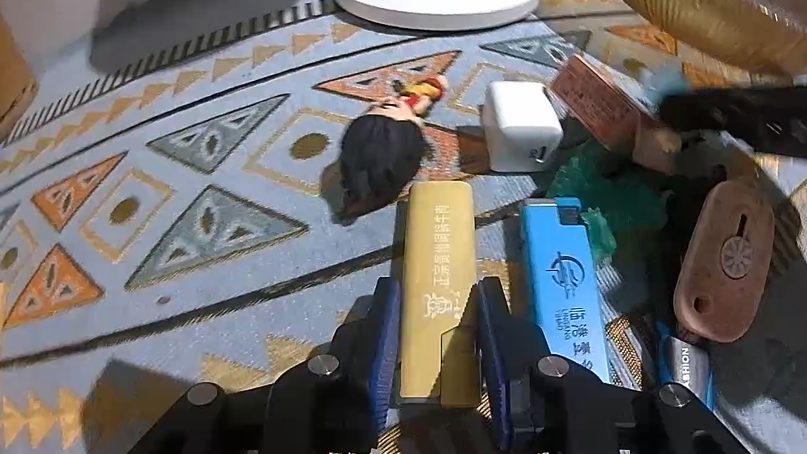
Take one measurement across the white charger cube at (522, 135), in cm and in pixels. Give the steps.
True size ~ 3.7 cm
Opposite edges: (522, 81), (522, 172)
Size in the image = 172 - 81 = 91 px
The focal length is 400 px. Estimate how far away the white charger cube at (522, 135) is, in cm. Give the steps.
Distance = focal length * true size / size in the image = 400 * 3.7 / 91 = 16.3 cm
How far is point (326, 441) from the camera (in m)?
0.060
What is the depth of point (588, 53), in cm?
22.9
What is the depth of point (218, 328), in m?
0.120
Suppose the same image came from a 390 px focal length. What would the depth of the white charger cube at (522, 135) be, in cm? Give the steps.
Distance = focal length * true size / size in the image = 390 * 3.7 / 91 = 15.9 cm
